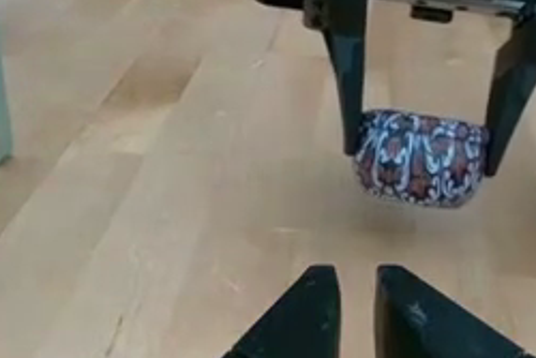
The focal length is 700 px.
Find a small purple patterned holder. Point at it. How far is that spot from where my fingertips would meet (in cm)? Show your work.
Where the fingertips would meet: pixel (351, 296), depth: about 11.0 cm
Small purple patterned holder: pixel (421, 153), depth: about 31.8 cm
Ahead = object depth - fingertip depth = 31.8 - 11.0 = 20.8 cm
Right of the fingertips: about 5.1 cm
Down from the fingertips: about -2.9 cm
Distance = sqrt(ahead^2 + right^2 + down^2) = sqrt(20.8^2 + 5.1^2 + (-2.9)^2) = 21.6 cm
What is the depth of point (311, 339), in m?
0.077
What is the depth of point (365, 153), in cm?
33.0
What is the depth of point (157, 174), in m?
0.395
